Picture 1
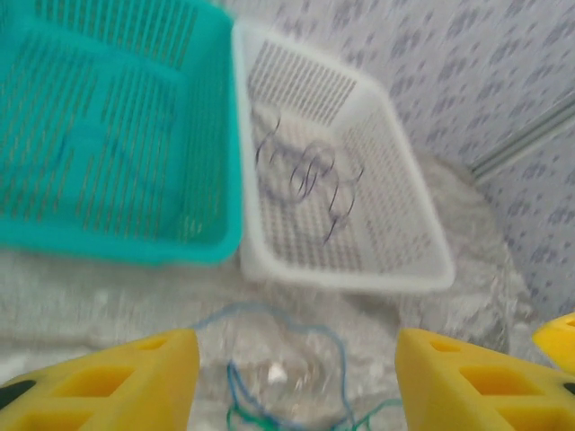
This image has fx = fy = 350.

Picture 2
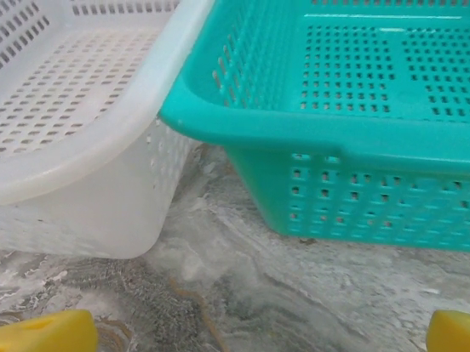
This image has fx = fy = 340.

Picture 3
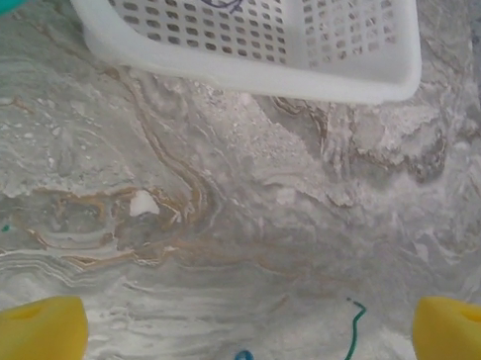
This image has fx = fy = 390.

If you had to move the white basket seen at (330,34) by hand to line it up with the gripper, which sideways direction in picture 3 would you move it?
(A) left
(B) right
(A) left
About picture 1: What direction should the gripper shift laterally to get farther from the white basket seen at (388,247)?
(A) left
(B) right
(A) left
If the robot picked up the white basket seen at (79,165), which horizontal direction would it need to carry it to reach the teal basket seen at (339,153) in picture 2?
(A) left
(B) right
(B) right
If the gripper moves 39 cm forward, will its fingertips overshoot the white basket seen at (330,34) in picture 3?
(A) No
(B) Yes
(B) Yes
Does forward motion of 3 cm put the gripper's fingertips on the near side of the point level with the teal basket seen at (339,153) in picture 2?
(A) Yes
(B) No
(B) No
